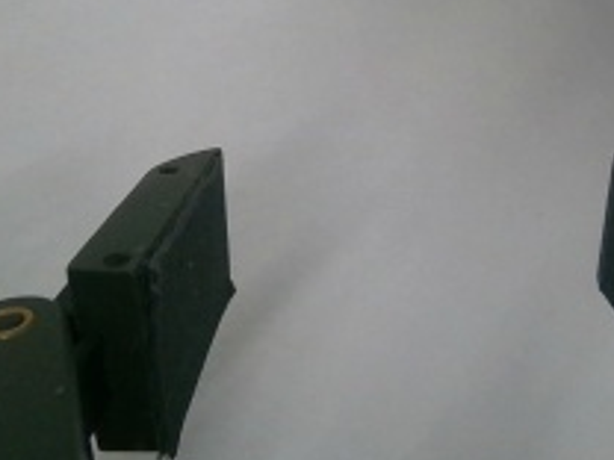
Query: 2.4 inches — is the point at (293, 423) closer than that to the camera? Yes or no?
Result: No.
Query: How long would a straight line from the point at (7, 263) to the point at (370, 160) be? A rough figure will do. Spell it out.
Result: Four inches.
Query: From this vantage point, how far off is the point at (128, 219)? A rough figure will do. Spell it out.
Result: Three inches.
Query: the point at (178, 255) vs the point at (370, 160), which is further away
Result: The point at (370, 160).
